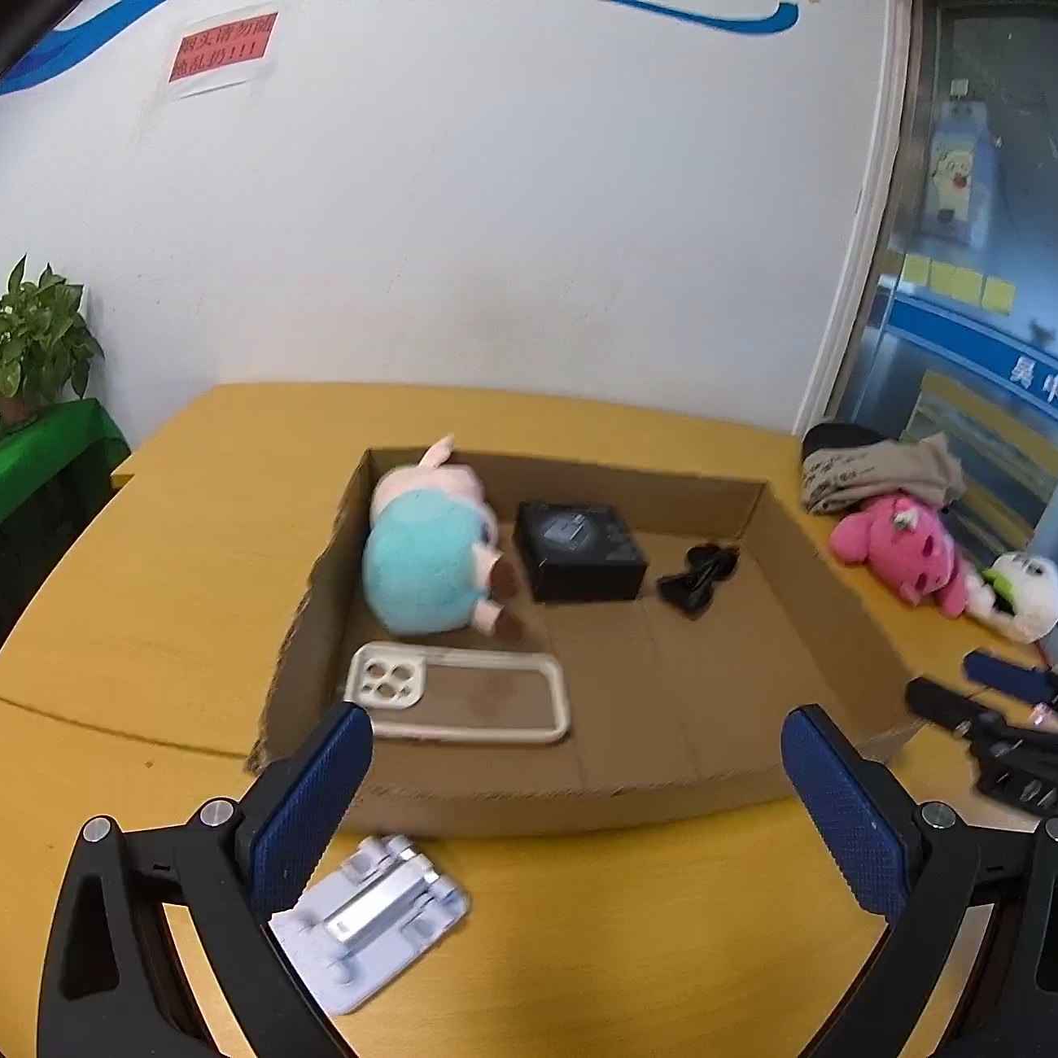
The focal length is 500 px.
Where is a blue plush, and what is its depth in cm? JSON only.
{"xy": [419, 574], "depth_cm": 32.4}
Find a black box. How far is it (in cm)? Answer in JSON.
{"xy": [577, 553], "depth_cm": 43.3}
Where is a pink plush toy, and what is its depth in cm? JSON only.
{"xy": [894, 534], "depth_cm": 56.7}
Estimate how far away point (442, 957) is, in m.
0.20
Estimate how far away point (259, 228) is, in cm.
63.0
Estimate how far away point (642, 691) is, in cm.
37.9
